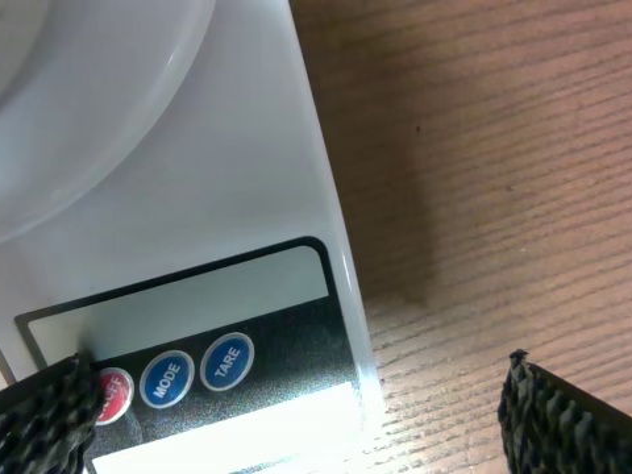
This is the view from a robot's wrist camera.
Distance from the claw tips to the red button is estimated at 4.1 centimetres.
For a straight-on approach to the scale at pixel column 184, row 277, shift the end effector 2.5 centimetres to the left and 2.3 centimetres up.
The range from the camera to the scale is 9.4 centimetres.
